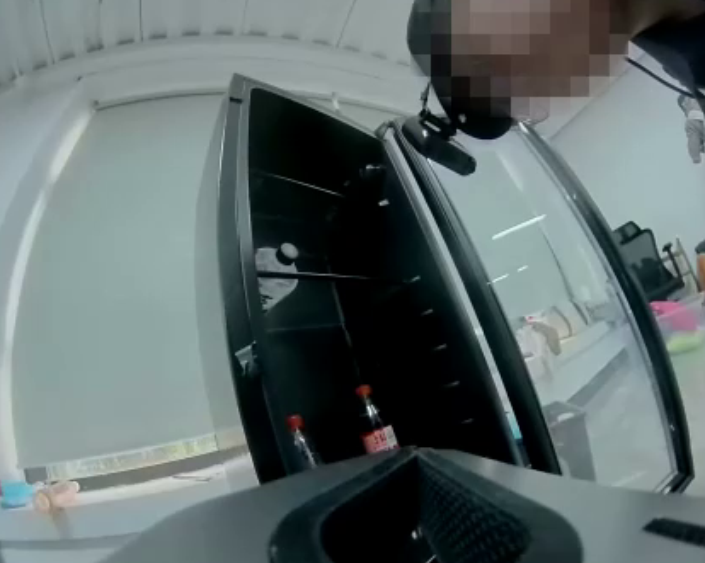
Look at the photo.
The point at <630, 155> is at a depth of 1.700 meters.
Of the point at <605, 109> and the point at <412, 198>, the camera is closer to the point at <412, 198>.
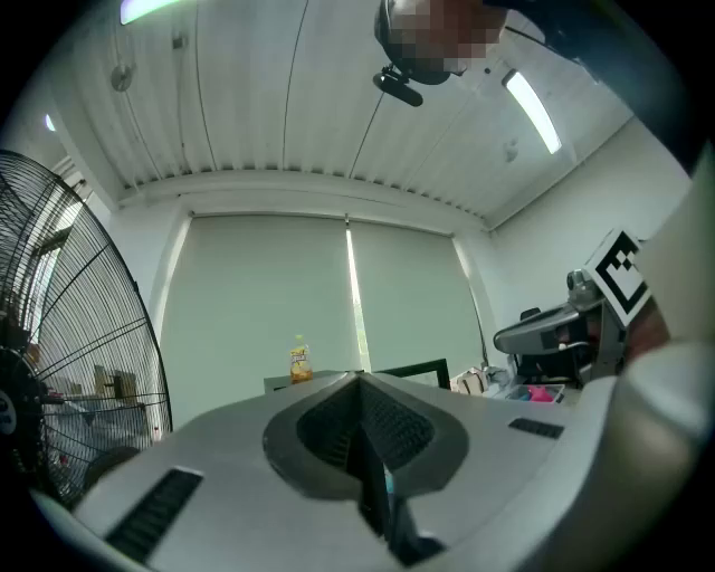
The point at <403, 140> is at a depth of 1.427 meters.
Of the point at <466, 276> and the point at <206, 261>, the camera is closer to the point at <206, 261>.
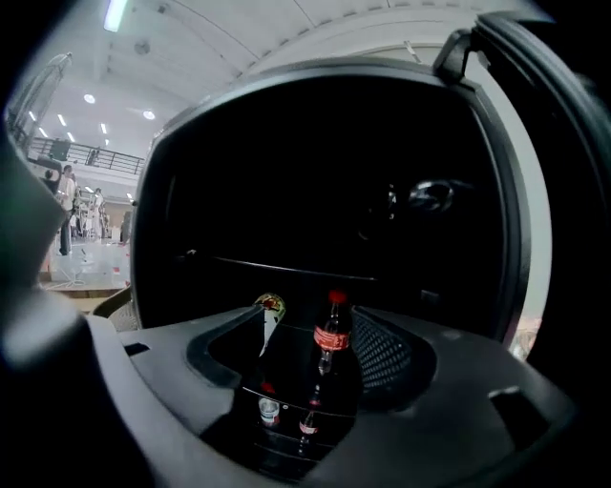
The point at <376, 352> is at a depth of 0.063 meters.
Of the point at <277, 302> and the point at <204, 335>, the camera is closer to the point at <204, 335>.
